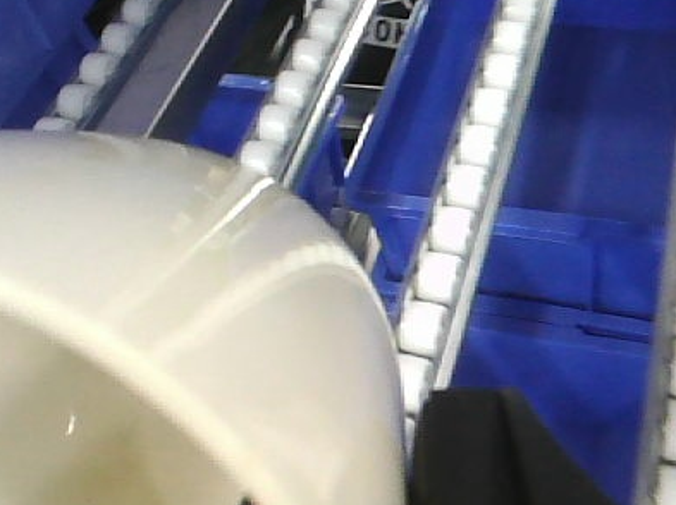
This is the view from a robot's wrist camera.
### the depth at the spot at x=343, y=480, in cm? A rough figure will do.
~8 cm

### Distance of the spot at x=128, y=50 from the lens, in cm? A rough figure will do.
~62 cm

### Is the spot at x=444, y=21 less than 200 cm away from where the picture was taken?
yes

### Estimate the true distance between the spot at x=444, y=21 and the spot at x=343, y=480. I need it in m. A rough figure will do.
~1.01 m

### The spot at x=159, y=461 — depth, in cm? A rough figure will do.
~15 cm

